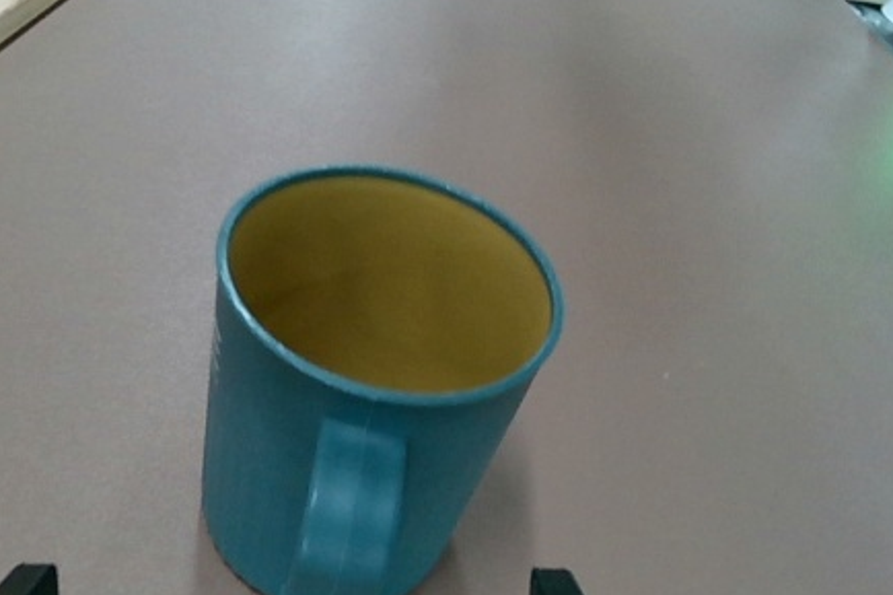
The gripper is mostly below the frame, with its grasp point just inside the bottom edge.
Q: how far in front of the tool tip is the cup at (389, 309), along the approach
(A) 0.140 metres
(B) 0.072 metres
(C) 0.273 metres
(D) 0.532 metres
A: B
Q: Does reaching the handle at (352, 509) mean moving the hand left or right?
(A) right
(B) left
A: A
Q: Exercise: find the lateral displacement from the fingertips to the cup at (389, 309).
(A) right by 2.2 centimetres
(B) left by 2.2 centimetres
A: A
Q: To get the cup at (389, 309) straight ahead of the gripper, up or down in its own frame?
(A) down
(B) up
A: B
